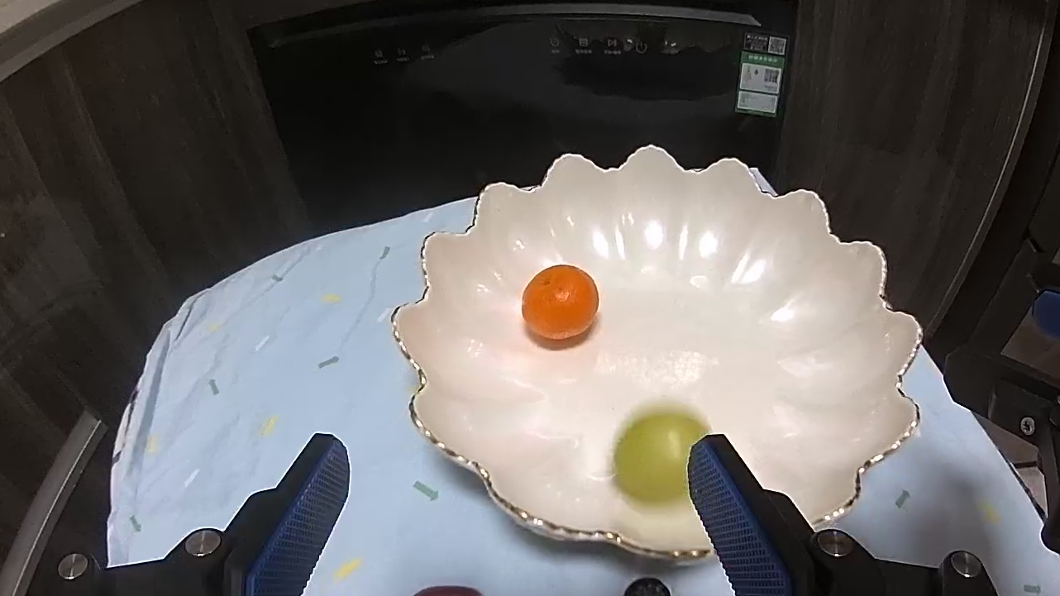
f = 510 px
In a depth image where larger numbers mean farther from the camera, which would have the larger value, the small mandarin at (560, 303) or the black built-in dishwasher?

The black built-in dishwasher

If both were identical tools, which would look smaller to this wrist camera, the green round fruit at (653, 459) or the black built-in dishwasher?

The black built-in dishwasher

